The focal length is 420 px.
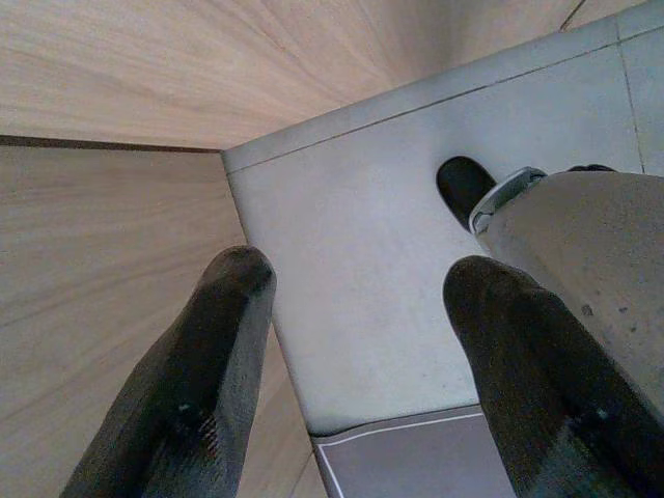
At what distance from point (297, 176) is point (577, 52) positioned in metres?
0.430

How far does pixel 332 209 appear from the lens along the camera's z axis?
2.240 feet

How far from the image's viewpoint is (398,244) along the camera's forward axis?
2.195ft

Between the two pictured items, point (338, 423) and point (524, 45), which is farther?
point (338, 423)

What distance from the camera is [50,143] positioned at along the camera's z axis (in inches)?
15.16

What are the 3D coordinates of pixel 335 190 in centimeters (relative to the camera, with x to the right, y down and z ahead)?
(0.0, -9.3, 67.4)

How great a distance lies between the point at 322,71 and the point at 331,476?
714mm

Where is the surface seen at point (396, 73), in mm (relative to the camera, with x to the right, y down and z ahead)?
(75, -214, 513)

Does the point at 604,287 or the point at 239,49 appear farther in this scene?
the point at 239,49

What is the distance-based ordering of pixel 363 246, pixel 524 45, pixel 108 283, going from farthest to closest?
pixel 363 246, pixel 524 45, pixel 108 283

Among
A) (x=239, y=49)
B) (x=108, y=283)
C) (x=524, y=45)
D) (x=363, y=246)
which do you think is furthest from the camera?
(x=363, y=246)

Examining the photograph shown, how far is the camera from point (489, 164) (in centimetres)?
60.9

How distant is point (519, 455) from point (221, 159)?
2.245 feet

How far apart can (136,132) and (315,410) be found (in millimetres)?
563

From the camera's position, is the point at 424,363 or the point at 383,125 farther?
the point at 424,363

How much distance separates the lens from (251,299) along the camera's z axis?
0.254ft

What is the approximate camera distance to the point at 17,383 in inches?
12.42

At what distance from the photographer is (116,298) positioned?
16.44 inches

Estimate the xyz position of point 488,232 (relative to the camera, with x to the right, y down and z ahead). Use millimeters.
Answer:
(101, -10, 278)

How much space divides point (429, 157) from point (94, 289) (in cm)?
46.6

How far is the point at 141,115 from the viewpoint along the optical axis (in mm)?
379

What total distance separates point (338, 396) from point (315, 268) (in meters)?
0.239

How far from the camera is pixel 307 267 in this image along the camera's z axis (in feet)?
2.353
